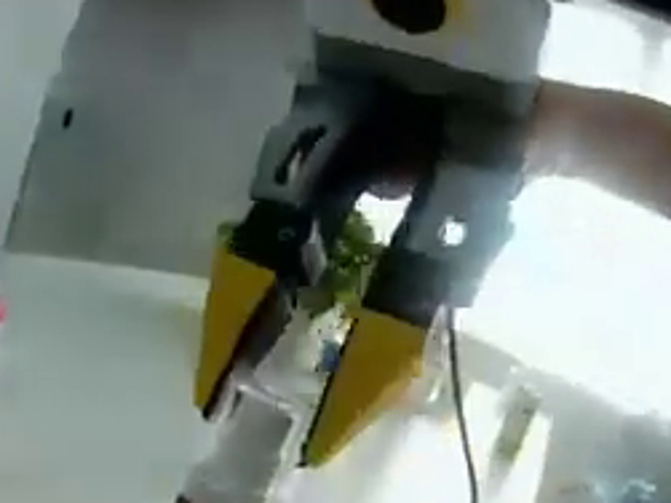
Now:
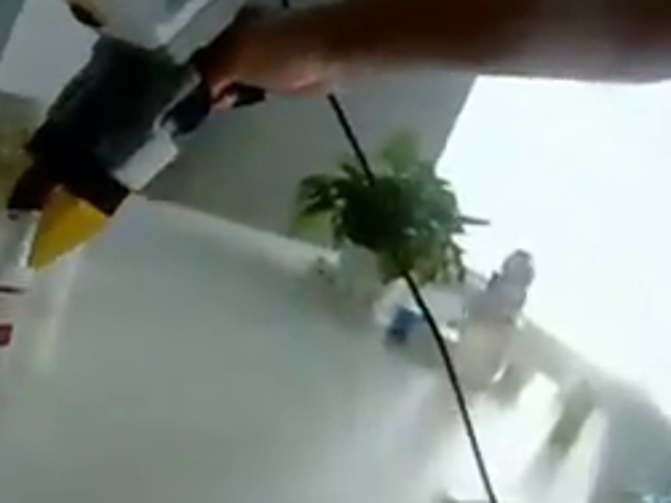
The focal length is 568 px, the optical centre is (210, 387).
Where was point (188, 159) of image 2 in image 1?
[104, 211]
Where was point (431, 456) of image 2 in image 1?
[366, 493]
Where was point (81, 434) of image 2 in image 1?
out of view
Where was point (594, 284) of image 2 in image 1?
[523, 287]
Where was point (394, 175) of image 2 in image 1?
hidden
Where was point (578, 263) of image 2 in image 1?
[505, 268]
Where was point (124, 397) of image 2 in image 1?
[58, 476]
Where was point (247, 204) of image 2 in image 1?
[171, 248]
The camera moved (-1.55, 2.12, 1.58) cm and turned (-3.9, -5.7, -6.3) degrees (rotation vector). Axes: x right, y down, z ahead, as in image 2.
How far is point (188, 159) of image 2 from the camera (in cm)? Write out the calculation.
Match in image 1: (104, 211)
Lens distortion: too large to triangulate
Estimated depth ≈ 308.1 cm
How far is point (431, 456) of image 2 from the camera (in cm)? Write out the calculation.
Match in image 1: (366, 493)
Lens distortion: too large to triangulate
Estimated depth ≈ 58.8 cm
